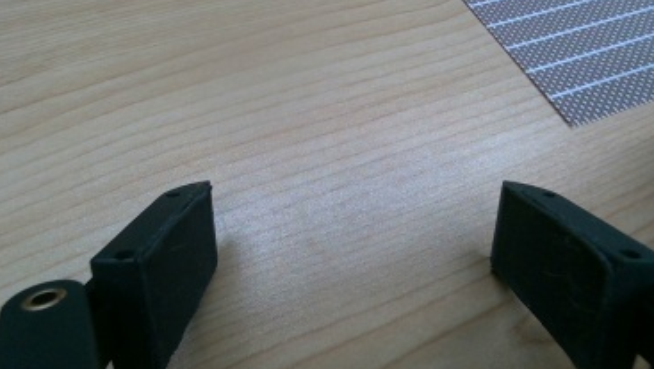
distance camera the point at (364, 366)
Answer in millimeters. A rough figure will do. Number only.
92
Of the point at (514, 205) and the point at (478, 193), which one is farther from the camera?
point at (478, 193)
which one closer to camera, the point at (392, 223) or the point at (212, 8)?
point at (392, 223)
